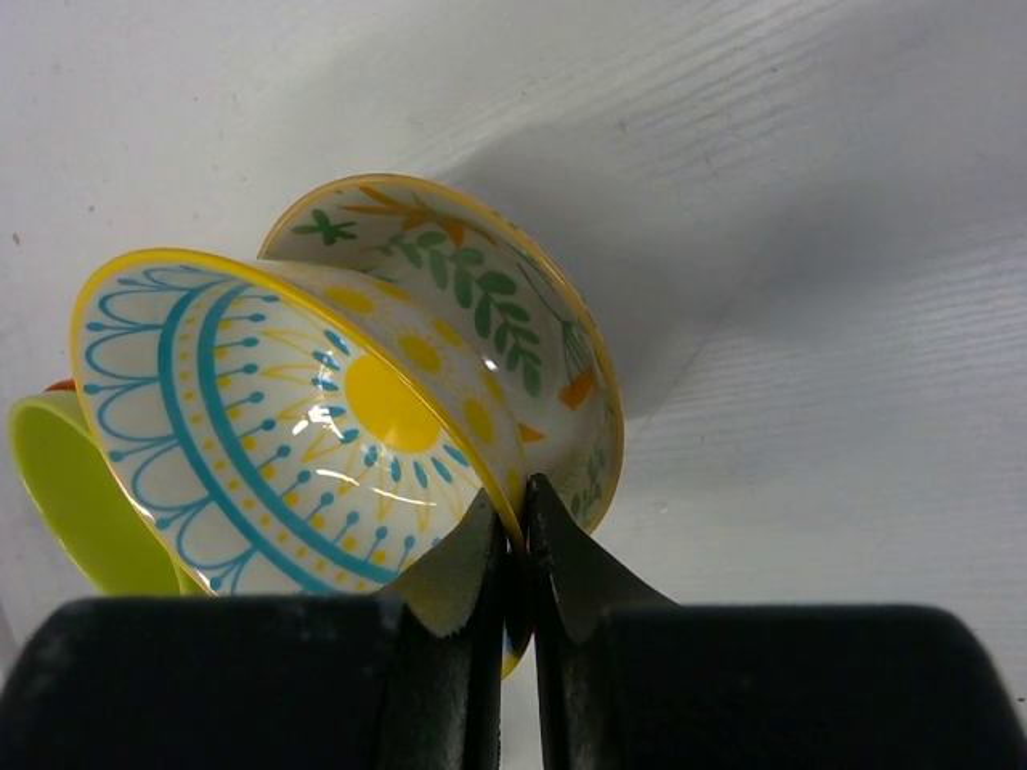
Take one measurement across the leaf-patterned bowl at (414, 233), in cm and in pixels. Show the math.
Real size: about 9.7 cm
Edges: (321, 186), (624, 440)
Size in the image = sqrt((624 - 321)^2 + (440 - 186)^2) = 395 px
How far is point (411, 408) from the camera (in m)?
0.172
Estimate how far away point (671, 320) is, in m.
0.190
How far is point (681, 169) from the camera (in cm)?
17.0
